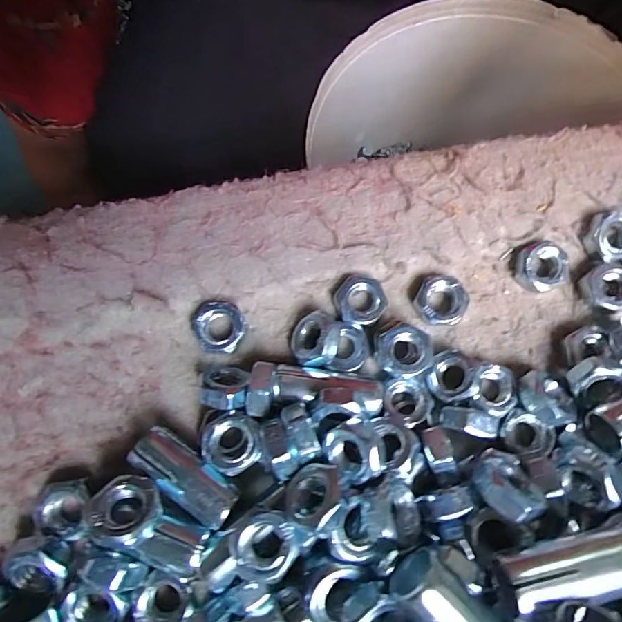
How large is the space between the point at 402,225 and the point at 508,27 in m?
0.363

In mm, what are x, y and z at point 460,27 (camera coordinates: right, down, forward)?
(141, -267, 383)

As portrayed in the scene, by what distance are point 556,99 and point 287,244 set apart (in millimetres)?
414

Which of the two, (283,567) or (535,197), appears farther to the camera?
(535,197)

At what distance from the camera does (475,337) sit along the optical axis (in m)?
0.141

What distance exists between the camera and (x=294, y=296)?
141 millimetres

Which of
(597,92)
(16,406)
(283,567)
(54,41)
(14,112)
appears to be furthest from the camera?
(597,92)

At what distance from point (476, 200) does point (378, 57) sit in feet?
1.067

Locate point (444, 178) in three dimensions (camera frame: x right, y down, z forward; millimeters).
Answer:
(49, -48, 148)

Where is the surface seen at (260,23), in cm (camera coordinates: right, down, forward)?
(-3.3, -18.9, 27.1)

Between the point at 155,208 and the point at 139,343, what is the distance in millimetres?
49

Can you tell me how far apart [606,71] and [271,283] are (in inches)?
16.38

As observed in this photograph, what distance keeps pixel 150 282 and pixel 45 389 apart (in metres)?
0.046

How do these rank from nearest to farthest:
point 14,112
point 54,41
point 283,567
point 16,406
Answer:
point 283,567
point 16,406
point 54,41
point 14,112

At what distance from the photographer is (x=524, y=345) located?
0.140 meters

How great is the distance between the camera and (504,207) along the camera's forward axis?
146 millimetres

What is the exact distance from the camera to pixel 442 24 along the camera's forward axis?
37.9 cm

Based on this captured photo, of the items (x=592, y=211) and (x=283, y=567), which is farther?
(x=592, y=211)

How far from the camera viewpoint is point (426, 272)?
0.144m

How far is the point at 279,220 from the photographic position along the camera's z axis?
14.5 cm

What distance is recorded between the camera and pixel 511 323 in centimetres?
14.2

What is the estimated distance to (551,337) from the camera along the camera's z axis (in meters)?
0.140
